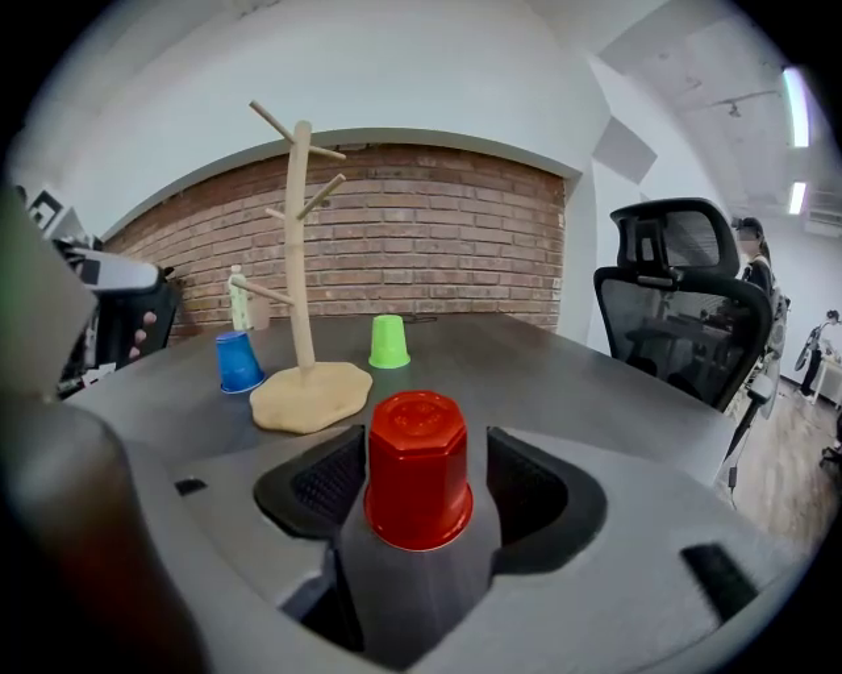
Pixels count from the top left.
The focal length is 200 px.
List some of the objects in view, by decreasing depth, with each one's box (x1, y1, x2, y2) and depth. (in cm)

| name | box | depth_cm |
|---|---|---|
| green plastic cup | [368, 315, 410, 369] | 32.1 |
| wooden mug tree | [230, 101, 372, 433] | 21.3 |

